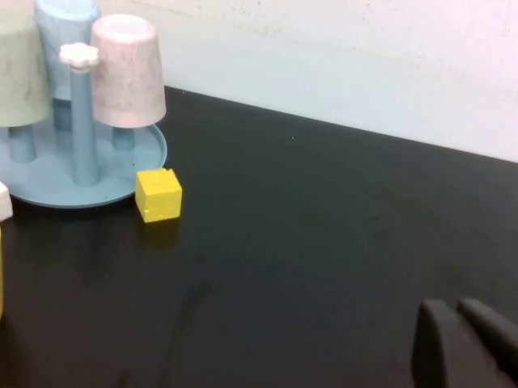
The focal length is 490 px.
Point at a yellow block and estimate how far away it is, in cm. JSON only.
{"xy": [159, 194], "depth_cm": 41.9}
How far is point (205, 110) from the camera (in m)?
0.583
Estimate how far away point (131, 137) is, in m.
0.480
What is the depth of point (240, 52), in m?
0.598
